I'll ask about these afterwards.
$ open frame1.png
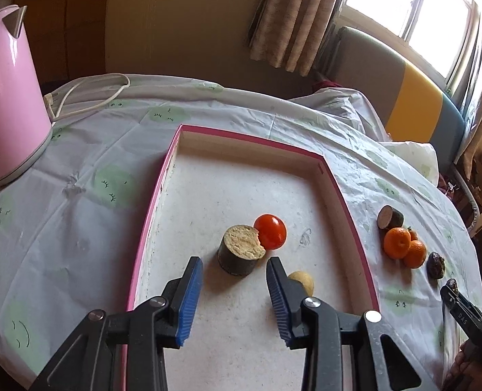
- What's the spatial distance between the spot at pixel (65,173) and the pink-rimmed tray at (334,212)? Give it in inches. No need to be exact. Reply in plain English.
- Estimated: 12 inches.
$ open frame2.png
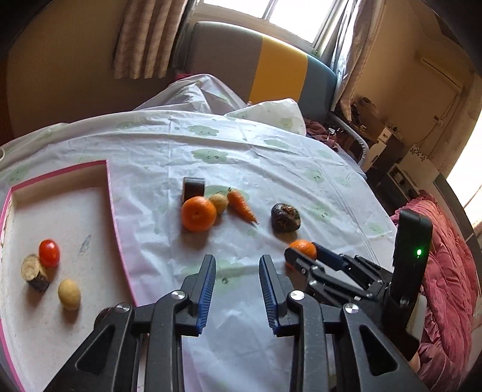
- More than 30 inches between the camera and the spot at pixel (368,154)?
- yes
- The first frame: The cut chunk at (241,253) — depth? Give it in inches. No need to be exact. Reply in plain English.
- I'd say 6 inches.
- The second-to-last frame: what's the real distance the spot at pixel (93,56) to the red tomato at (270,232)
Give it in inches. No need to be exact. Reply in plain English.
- Roughly 65 inches.
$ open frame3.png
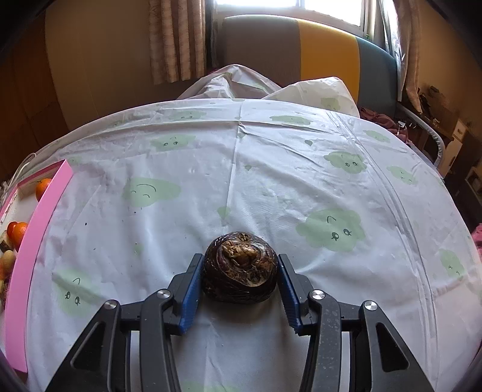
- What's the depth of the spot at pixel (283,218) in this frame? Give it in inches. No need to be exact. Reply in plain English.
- 6 inches from the camera.
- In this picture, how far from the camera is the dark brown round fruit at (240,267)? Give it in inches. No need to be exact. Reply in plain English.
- Depth: 4 inches.
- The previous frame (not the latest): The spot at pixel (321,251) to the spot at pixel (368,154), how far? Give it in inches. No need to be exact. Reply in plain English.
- About 51 inches apart.
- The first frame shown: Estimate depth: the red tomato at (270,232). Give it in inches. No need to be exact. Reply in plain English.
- Around 7 inches.
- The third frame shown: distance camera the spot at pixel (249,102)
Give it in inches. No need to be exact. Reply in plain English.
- The spot at pixel (249,102) sits about 13 inches away.
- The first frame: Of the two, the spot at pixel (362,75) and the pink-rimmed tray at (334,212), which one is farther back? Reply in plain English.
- the spot at pixel (362,75)
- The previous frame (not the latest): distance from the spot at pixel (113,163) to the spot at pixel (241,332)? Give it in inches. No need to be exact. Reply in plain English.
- Roughly 12 inches.
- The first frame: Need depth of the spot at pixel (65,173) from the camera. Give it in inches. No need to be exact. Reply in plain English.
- Somewhere near 7 inches.
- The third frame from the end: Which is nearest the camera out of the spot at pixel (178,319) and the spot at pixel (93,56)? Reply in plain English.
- The spot at pixel (178,319), it seems.
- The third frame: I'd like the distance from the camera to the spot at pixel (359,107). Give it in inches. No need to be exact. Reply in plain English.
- It's roughly 32 inches from the lens.
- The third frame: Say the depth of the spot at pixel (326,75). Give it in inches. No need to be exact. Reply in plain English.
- Around 28 inches.
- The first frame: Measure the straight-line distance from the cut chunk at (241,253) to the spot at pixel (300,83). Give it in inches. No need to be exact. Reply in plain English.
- Roughly 45 inches in a straight line.
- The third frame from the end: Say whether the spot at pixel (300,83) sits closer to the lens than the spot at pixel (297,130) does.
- no
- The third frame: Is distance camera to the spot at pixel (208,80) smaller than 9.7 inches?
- no
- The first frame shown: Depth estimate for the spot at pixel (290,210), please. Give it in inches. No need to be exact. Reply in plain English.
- Close to 9 inches.
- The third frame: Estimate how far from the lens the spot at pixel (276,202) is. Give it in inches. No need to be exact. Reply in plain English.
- It's about 6 inches away.
